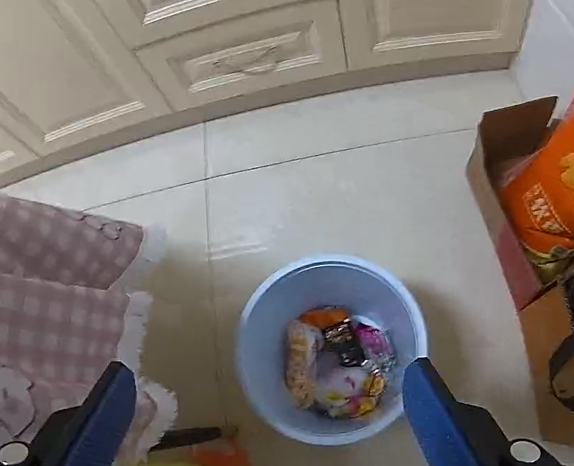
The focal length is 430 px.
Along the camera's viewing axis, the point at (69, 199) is 105 cm out.
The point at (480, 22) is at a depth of 78 cm.
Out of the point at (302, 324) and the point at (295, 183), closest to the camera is the point at (302, 324).
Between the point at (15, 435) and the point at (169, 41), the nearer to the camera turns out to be the point at (15, 435).
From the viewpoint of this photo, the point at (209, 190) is 97 cm away.
